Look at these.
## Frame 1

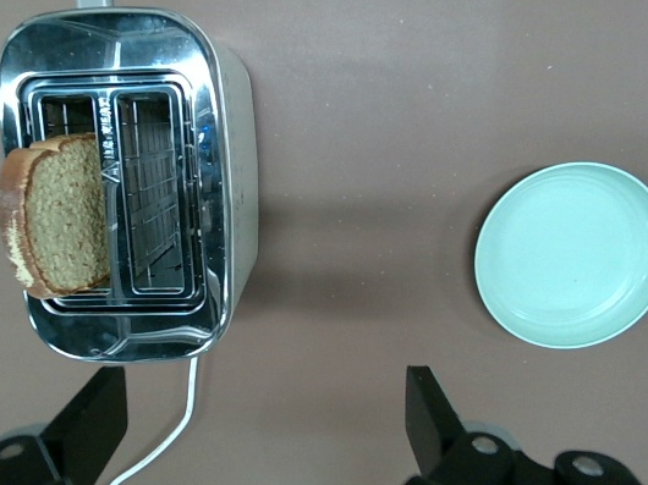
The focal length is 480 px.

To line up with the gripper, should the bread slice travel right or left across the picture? right
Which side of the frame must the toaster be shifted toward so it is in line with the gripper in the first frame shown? right
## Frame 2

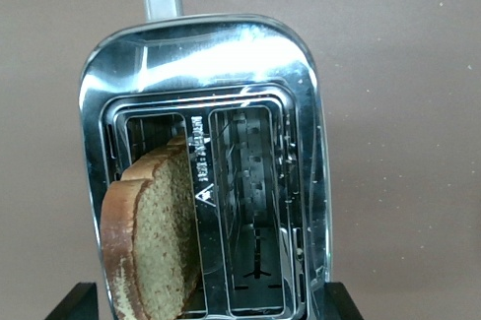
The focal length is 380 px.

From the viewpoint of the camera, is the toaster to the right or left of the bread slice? right
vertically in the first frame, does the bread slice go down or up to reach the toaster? up
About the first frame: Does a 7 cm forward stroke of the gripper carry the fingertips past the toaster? no
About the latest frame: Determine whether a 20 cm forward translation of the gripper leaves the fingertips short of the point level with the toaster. no
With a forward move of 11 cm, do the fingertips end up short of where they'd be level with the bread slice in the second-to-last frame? yes
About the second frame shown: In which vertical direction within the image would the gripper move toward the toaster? up
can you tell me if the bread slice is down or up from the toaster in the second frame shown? down
